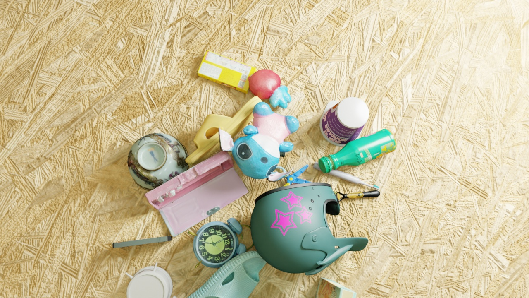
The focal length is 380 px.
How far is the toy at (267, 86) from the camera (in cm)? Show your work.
Opposite edges: (251, 75), (291, 101)
Actual size ≈ 13.2 cm
Size in pixels = √((291 − 251)² + (101 − 75)²) = 48 px
Depth = focal length × actual size ÷ size in pixels = 380 × 13.2 ÷ 48 = 104.5 cm
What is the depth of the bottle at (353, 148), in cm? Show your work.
Opposite edges: (319, 167), (394, 139)
Actual size ≈ 21.6 cm
Size in pixels = √((394 − 319)² + (167 − 139)²) = 80 px
Depth = focal length × actual size ÷ size in pixels = 380 × 21.6 ÷ 80 = 102.6 cm
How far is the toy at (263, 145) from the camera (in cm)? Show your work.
Opposite edges: (239, 168), (296, 118)
Actual size ≈ 19.2 cm
Size in pixels = √((296 − 239)² + (168 − 118)²) = 76 px
Depth = focal length × actual size ÷ size in pixels = 380 × 19.2 ÷ 76 = 96.0 cm
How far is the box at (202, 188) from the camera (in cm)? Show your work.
Opposite edges: (149, 202), (231, 157)
Actual size ≈ 23.9 cm
Size in pixels = √((231 − 149)² + (202 − 157)²) = 94 px
Depth = focal length × actual size ÷ size in pixels = 380 × 23.9 ÷ 94 = 96.6 cm
